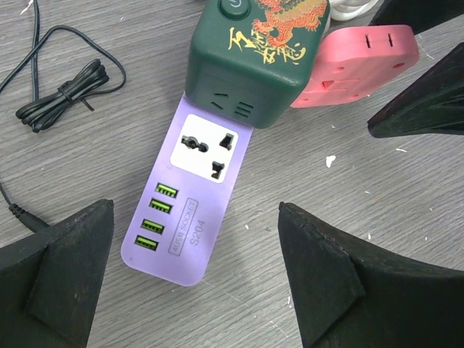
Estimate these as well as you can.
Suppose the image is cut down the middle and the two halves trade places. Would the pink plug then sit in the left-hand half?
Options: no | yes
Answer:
yes
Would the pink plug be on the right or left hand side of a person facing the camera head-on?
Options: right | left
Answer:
left
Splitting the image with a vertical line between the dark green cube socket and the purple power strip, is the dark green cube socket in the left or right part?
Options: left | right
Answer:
right
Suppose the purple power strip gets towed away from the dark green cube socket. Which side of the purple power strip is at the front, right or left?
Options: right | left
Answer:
left
